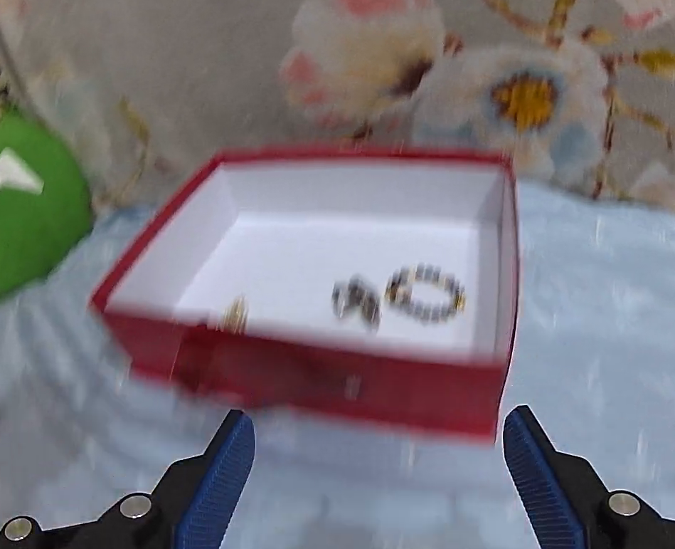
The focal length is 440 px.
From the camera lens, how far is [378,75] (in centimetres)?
42.2

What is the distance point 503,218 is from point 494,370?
0.737 feet

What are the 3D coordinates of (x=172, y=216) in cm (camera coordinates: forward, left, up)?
(42.5, 16.8, 6.0)

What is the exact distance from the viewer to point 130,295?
371 mm

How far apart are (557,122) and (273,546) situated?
0.460 meters

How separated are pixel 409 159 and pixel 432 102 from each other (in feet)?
0.241

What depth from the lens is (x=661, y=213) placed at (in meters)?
0.421

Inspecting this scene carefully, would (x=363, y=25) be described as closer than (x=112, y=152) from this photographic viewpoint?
Yes

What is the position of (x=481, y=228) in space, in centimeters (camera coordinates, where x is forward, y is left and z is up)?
(44.5, -15.0, 4.9)

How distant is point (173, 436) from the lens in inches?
12.16

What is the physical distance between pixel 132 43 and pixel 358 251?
372mm

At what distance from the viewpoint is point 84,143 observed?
0.568m

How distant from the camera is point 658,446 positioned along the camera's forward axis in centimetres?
24.4

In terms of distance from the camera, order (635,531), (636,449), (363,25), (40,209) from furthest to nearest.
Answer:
(40,209) → (363,25) → (636,449) → (635,531)

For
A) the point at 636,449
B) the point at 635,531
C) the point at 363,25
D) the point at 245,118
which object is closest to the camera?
the point at 635,531

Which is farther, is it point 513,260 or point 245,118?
point 245,118

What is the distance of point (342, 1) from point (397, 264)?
0.877ft

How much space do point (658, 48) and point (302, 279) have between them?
0.433 metres

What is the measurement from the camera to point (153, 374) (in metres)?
0.368

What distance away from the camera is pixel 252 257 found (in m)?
0.473

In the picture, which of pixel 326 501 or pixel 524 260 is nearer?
pixel 326 501

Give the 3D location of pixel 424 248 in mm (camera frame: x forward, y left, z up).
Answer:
(436, -87, 26)

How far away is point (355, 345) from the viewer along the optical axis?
24.8 centimetres
